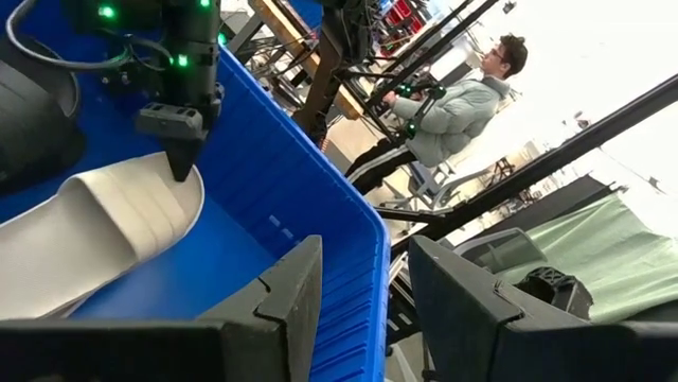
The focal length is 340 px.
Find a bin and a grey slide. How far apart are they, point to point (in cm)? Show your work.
Bin: pixel (281, 196), depth ~ 56.9 cm
Grey slide: pixel (121, 212), depth ~ 31.1 cm
Gap across the image ~ 10.2 cm
Depth gap = 56.9 - 31.1 = 25.8 cm
Total distance = sqrt(gap across the image**2 + depth gap**2) = sqrt(10.2**2 + 25.8**2) = 27.7 cm
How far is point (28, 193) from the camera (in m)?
0.372
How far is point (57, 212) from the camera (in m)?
0.312
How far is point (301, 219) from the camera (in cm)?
58.4
